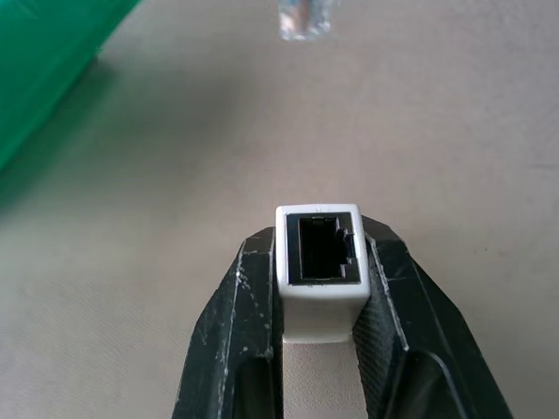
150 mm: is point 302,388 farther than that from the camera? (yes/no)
no
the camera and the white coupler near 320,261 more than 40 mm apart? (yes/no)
yes
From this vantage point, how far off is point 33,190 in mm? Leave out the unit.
126
